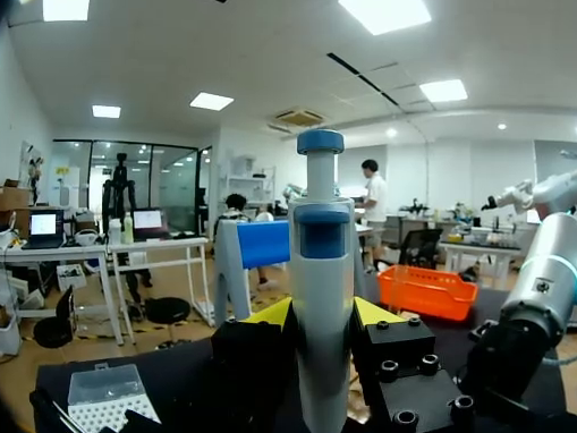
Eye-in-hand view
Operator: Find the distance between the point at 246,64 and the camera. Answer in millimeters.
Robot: 2439 millimeters
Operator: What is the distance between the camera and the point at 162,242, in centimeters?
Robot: 160.7 centimeters
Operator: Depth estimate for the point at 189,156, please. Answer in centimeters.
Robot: 565.3 centimeters
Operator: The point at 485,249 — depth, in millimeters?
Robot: 1323 millimeters
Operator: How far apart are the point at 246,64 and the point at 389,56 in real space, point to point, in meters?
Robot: 1.650 meters
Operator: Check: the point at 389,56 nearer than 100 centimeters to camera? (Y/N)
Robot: N
